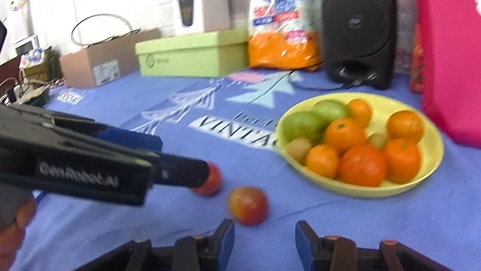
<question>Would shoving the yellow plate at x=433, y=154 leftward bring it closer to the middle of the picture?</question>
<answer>Yes.</answer>
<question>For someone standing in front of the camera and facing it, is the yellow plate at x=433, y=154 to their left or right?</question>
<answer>Left.</answer>
